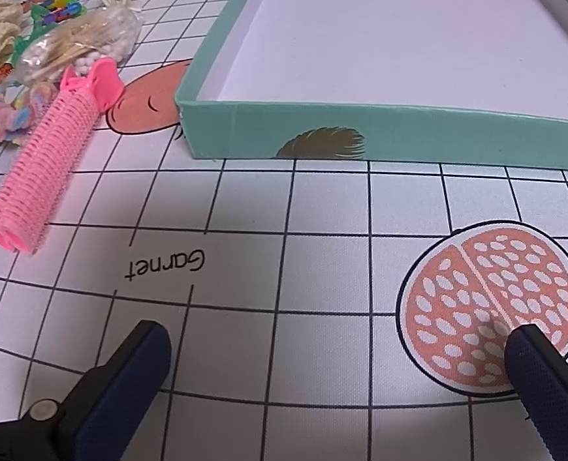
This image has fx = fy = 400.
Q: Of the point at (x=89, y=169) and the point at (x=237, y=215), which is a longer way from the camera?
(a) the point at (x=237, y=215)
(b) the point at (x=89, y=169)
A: b
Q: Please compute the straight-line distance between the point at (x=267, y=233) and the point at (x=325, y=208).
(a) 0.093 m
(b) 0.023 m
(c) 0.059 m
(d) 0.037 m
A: b
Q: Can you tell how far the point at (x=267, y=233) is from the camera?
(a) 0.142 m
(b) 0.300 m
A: a
